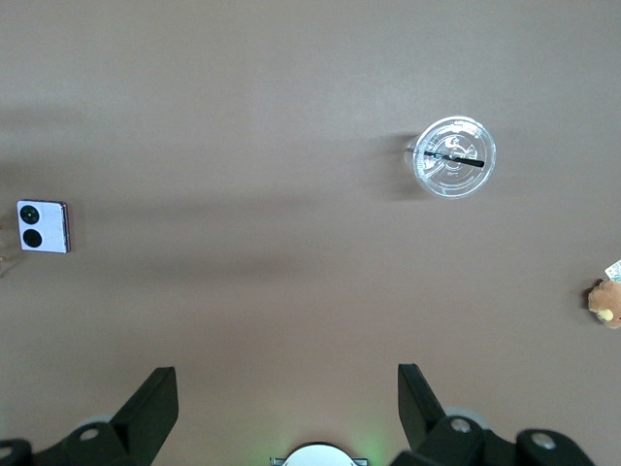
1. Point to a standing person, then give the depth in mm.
not found
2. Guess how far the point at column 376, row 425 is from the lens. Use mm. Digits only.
695
